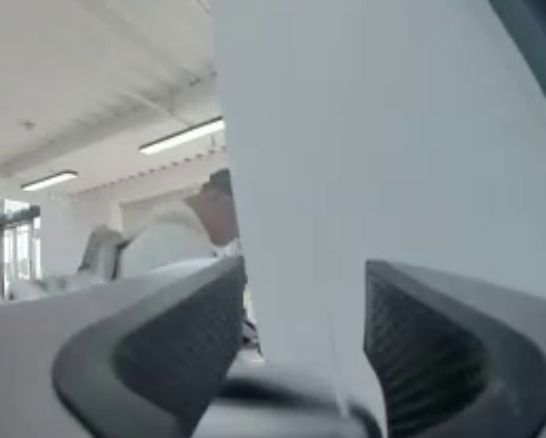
Camera distance of the spot near 274,39, in metres? Reply in plain English.
0.225 m or so.
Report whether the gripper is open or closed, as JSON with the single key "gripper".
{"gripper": "open"}
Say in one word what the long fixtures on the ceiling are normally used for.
Lighting
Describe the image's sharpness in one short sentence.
The image is soft and somewhat blurry, with little fine detail.
